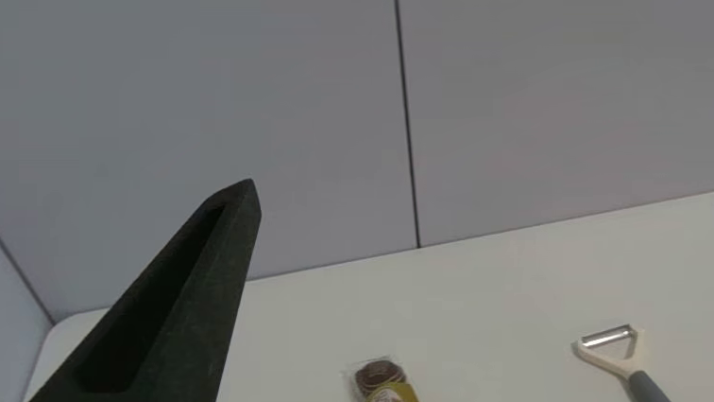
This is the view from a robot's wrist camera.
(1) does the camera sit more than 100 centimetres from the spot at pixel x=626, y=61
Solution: Nope.
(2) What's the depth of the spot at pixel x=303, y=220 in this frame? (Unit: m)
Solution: 0.66 metres.
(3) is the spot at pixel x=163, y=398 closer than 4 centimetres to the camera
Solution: Nope.
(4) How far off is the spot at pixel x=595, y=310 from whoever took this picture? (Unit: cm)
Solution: 58 centimetres.
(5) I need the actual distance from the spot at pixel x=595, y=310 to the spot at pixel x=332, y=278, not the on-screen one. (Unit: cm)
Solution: 28 centimetres.
